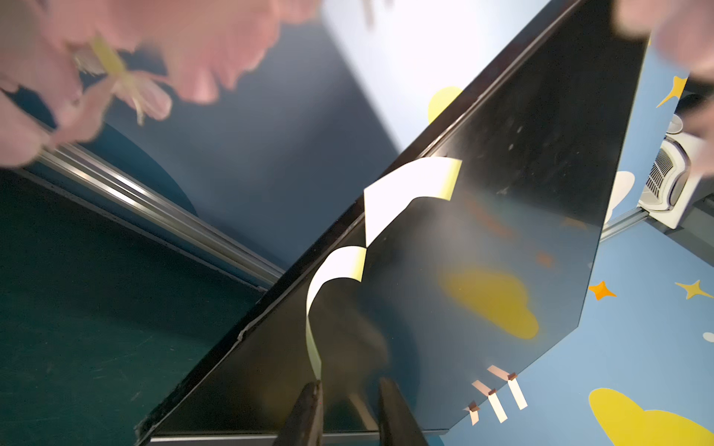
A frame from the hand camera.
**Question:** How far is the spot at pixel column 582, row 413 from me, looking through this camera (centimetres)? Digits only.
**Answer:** 63.2

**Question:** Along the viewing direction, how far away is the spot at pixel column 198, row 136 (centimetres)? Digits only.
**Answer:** 36.1

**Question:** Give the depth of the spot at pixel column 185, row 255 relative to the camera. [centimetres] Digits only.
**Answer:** 46.0

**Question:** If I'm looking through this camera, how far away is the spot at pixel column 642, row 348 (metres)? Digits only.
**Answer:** 0.624

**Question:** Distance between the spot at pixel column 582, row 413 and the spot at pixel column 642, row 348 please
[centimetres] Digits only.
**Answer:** 21.3

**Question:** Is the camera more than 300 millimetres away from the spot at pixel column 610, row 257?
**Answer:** yes

